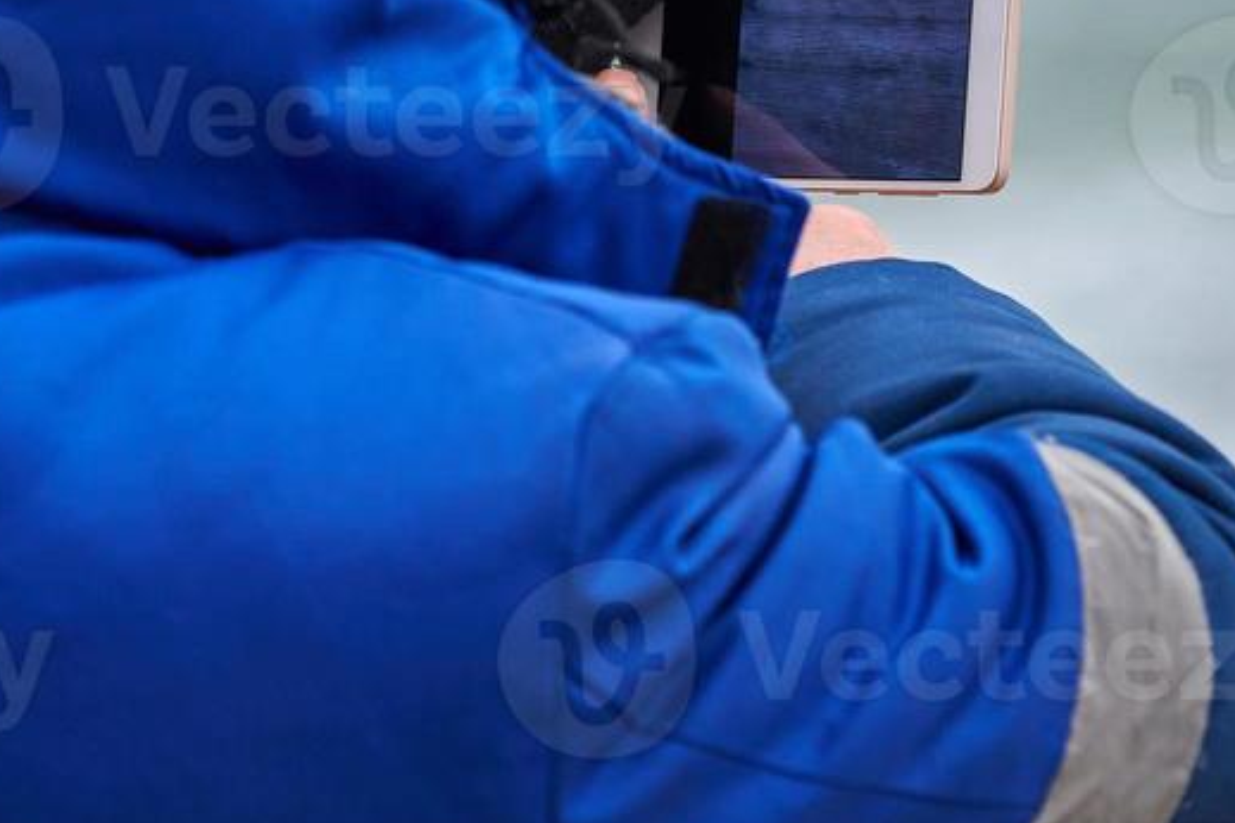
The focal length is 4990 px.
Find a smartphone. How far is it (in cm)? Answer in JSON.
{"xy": [850, 67], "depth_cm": 196.1}
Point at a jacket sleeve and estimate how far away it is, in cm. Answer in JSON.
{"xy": [895, 690], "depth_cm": 155.3}
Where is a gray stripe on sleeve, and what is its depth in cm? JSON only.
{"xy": [1083, 783], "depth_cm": 159.4}
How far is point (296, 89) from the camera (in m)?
1.543
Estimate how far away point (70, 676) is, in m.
1.521
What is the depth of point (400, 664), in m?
1.510
